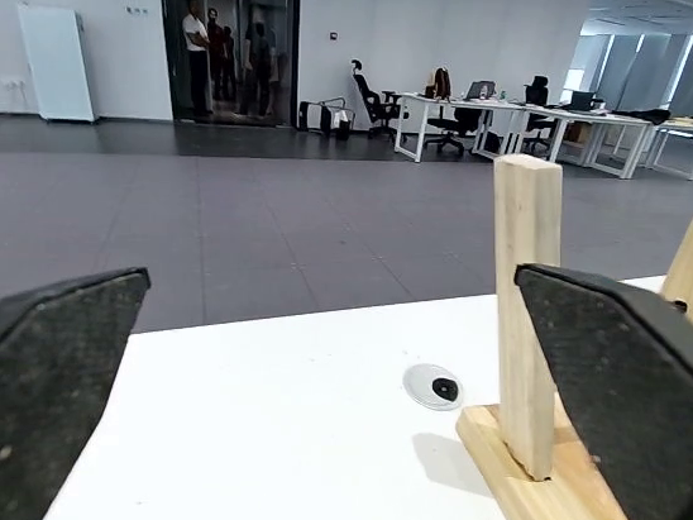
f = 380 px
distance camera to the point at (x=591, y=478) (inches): 11
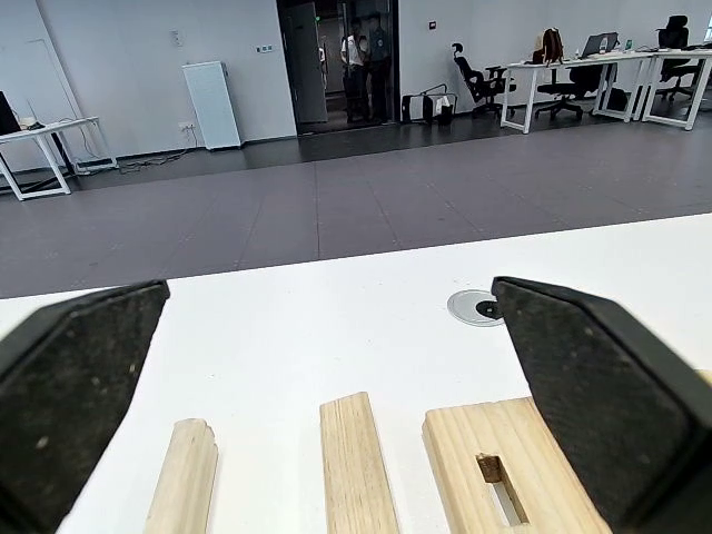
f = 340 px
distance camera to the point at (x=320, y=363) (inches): 12
